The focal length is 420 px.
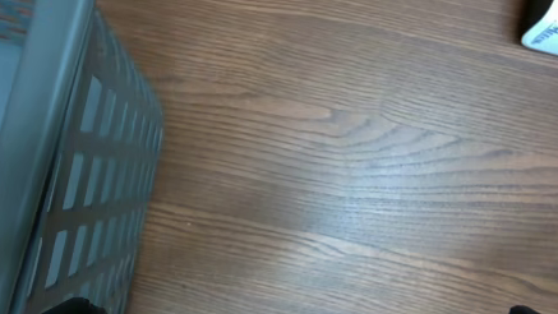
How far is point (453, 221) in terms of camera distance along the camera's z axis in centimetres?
40.0

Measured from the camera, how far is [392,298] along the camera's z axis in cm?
39.5

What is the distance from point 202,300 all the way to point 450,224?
254mm

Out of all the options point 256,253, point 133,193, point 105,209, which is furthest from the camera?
point 256,253

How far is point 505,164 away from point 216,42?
0.31 m

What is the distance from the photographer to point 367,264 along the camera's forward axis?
398 mm

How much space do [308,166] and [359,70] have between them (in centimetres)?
10.8

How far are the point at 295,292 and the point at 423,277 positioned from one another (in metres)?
0.13

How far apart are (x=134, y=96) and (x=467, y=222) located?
1.066 feet

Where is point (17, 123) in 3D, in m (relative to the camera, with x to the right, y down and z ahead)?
(-0.073, -0.009, 0.120)

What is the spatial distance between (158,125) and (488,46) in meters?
0.33

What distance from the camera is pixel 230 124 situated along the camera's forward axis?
1.341 feet

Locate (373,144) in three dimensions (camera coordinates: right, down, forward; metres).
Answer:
(0.093, -0.012, 0.406)

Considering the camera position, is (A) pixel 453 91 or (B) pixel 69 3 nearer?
(B) pixel 69 3

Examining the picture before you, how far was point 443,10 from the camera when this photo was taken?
415mm

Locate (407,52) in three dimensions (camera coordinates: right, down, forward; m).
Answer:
(0.129, -0.104, 0.412)

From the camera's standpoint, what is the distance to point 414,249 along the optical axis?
1.307 ft

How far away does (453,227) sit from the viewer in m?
0.40

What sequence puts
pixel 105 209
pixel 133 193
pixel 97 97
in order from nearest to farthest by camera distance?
pixel 97 97 < pixel 105 209 < pixel 133 193

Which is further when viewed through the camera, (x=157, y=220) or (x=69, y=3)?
(x=157, y=220)

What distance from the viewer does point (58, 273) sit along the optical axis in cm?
18.7

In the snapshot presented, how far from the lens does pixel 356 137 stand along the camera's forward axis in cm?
40.7

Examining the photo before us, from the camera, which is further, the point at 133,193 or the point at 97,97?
the point at 133,193
